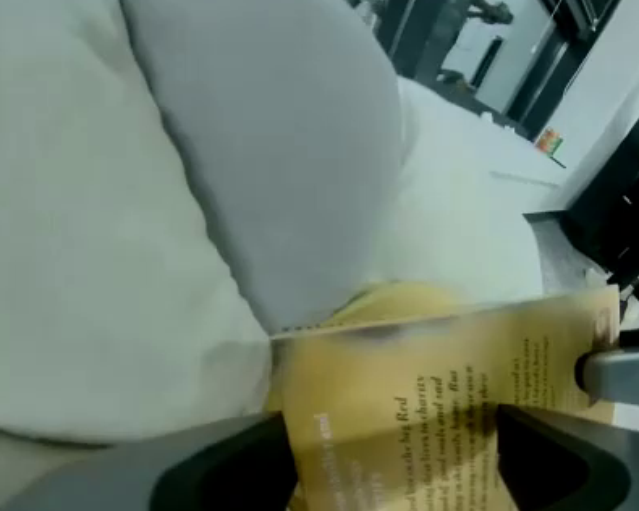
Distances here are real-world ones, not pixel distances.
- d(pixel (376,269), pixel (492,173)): 0.538 meters
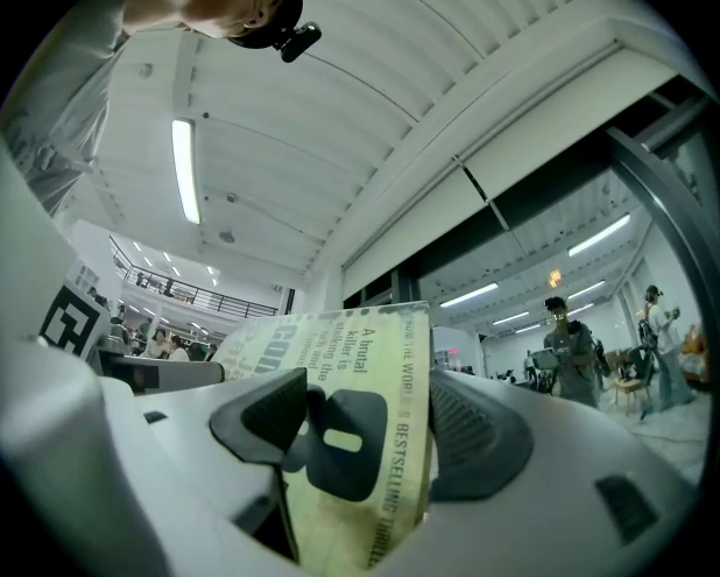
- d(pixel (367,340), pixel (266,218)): 2.180 meters
